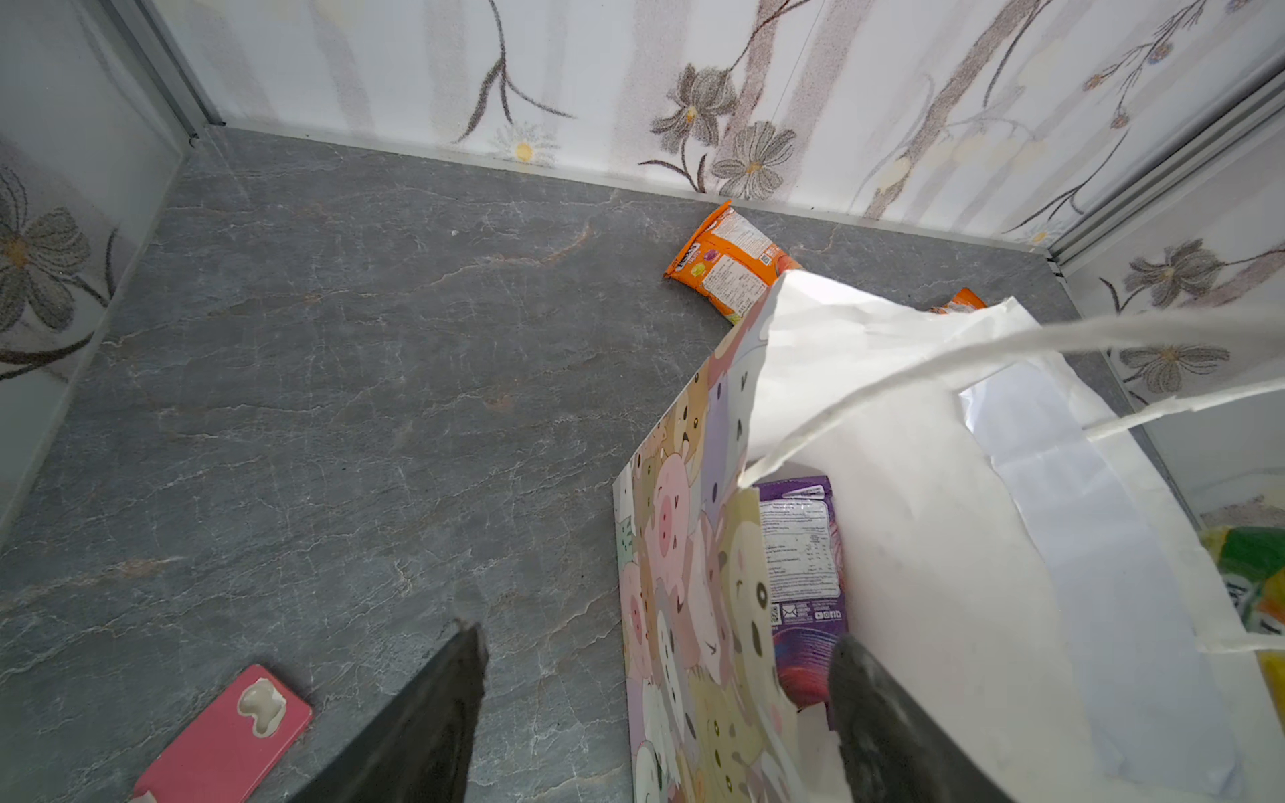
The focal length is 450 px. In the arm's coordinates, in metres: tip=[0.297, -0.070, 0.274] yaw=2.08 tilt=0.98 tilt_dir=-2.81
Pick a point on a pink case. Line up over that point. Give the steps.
Pink case: at (216, 762)
Spot straight below the gripper: (555, 655)
Error right in the image: about -0.182 m
Error up in the image: about -0.047 m
Image right, in the arm's axes = (cos(yaw), sin(yaw)) = (cos(2.08), sin(2.08)) = (-0.487, 0.873)
Image up, in the arm's axes = (-sin(yaw), cos(yaw)) = (-0.873, -0.487)
Move = error right * image right + error up * image up = -0.182 * (-0.487, 0.873) + (-0.047) * (-0.873, -0.487) = (0.130, -0.136) m
New position = tip + move = (0.297, -0.070) + (0.130, -0.136) = (0.427, -0.206) m
Length of the move = sqrt(0.130^2 + (-0.136)^2) = 0.188 m
Lined up before moving (within 0.02 m)? 0.188 >= 0.02, so no
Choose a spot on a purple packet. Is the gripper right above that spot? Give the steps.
Purple packet: at (796, 503)
Spot straight below the gripper: (555, 655)
Error right in the image: about 0.154 m
Error up in the image: about 0.088 m
Image right, in the arm's axes = (cos(yaw), sin(yaw)) = (cos(2.08), sin(2.08)) = (-0.487, 0.873)
Image up, in the arm's axes = (-sin(yaw), cos(yaw)) = (-0.873, -0.487)
Move = error right * image right + error up * image up = 0.154 * (-0.487, 0.873) + 0.088 * (-0.873, -0.487) = (-0.152, 0.092) m
New position = tip + move = (0.297, -0.070) + (-0.152, 0.092) = (0.145, 0.022) m
Length of the move = sqrt((-0.152)^2 + 0.092^2) = 0.178 m
Lined up (within 0.02 m)? 0.178 >= 0.02, so no
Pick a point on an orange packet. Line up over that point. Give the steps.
Orange packet: at (729, 263)
Spot straight below the gripper: (555, 655)
Error right in the image: about 0.149 m
Error up in the image: about 0.350 m
Image right, in the arm's axes = (cos(yaw), sin(yaw)) = (cos(2.08), sin(2.08)) = (-0.487, 0.873)
Image up, in the arm's axes = (-sin(yaw), cos(yaw)) = (-0.873, -0.487)
Move = error right * image right + error up * image up = 0.149 * (-0.487, 0.873) + 0.350 * (-0.873, -0.487) = (-0.378, -0.040) m
New position = tip + move = (0.297, -0.070) + (-0.378, -0.040) = (-0.081, -0.110) m
Length of the move = sqrt((-0.378)^2 + (-0.040)^2) = 0.380 m
Lined up before moving (within 0.02 m)? 0.380 >= 0.02, so no
